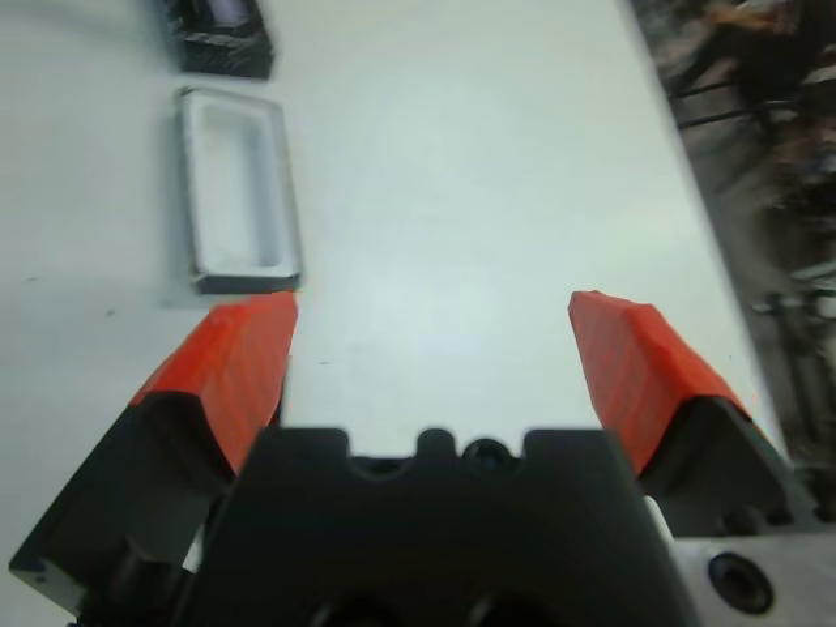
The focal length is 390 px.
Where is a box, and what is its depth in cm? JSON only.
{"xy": [238, 190], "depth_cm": 20.7}
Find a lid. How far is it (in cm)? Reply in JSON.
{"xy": [220, 32], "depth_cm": 20.7}
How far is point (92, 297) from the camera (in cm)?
16.8
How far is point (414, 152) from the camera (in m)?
0.30
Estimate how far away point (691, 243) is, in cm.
53.7
